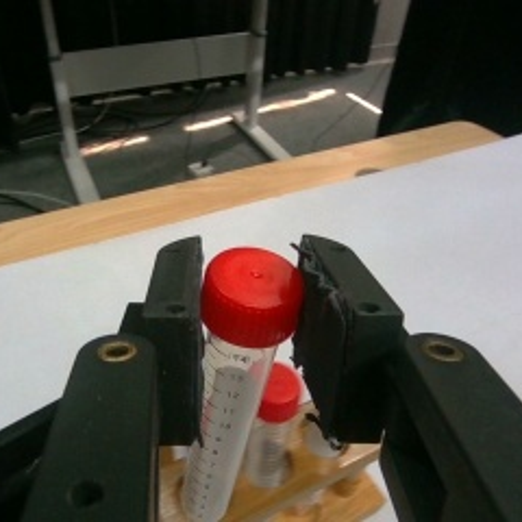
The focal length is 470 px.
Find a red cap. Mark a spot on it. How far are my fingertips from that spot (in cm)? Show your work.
Where the fingertips would meet: at (247, 293), depth: about 11.4 cm
Red cap: at (253, 281), depth: about 8.4 cm
Ahead = object depth - fingertip depth = 8.4 - 11.4 = -3.0 cm
Right of the fingertips: about -0.1 cm
Down from the fingertips: about -0.4 cm
Total distance = sqrt(ahead^2 + right^2 + down^2) = sqrt((-3.0)^2 + (-0.1)^2 + (-0.4)^2) = 3.0 cm
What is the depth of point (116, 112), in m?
2.119
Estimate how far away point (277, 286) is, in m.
0.084
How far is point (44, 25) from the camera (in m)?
1.458
